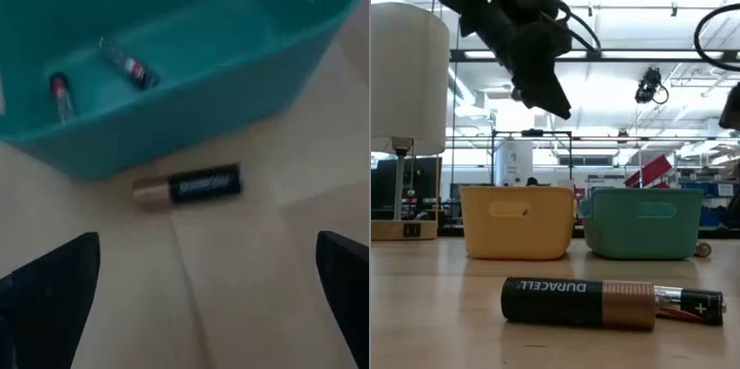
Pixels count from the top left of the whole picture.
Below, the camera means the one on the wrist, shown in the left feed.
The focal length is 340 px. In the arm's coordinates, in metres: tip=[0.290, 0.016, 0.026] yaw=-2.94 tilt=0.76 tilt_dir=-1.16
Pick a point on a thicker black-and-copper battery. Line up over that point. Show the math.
Thicker black-and-copper battery: at (188, 187)
Going straight down, the gripper lands at: (211, 263)
Error right in the image ≈ -0.009 m
Error up in the image ≈ 0.031 m
Image right, in the arm's axes = (cos(yaw), sin(yaw)) = (cos(-2.94), sin(-2.94)) = (-0.980, -0.200)
Image up, in the arm's axes = (-sin(yaw), cos(yaw)) = (0.200, -0.980)
Move = error right × image right + error up × image up = -0.009 × (-0.980, -0.200) + 0.031 × (0.200, -0.980) = (0.015, -0.029) m
Target = tip + move = (0.290, 0.016) + (0.015, -0.029) = (0.305, -0.013) m
Distance to move = √(0.015² + (-0.029)²) = 0.033 m
Lined up before moving (within 0.02 m)? 0.033 ≥ 0.02, so no
